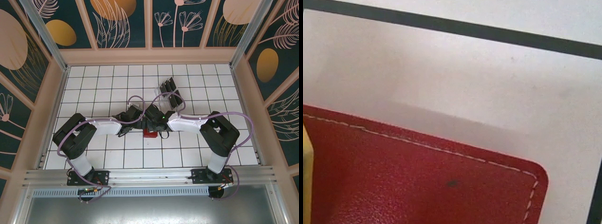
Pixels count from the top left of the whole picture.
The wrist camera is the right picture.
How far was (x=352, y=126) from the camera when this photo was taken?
4.20 inches

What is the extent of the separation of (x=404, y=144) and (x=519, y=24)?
0.048 m

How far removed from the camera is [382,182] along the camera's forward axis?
10.5cm

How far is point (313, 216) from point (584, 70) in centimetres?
8.9

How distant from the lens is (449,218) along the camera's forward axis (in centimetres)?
10.4

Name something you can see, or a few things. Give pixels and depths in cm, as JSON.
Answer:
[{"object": "wallet", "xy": [422, 195], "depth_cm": 10.5}]

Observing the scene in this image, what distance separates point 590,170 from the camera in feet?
0.363

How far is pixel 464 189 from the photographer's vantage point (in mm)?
105

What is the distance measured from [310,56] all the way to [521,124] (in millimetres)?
67

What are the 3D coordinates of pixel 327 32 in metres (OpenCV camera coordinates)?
(-0.039, -0.024, 0.116)

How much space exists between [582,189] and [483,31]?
5.3cm

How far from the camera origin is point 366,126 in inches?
4.21

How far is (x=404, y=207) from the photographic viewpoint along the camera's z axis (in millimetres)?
104

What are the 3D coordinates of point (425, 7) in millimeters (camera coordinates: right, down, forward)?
(-9, -31, 116)

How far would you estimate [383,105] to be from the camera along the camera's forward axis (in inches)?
4.46
